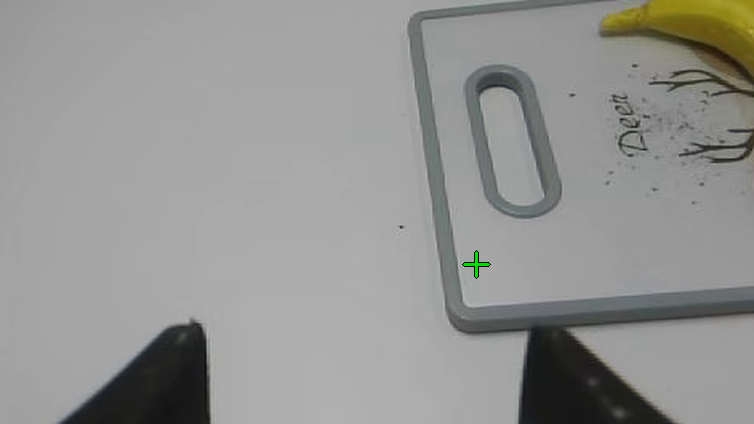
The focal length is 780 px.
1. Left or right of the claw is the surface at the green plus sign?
Right.
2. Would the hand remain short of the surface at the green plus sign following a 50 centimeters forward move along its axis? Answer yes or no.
no
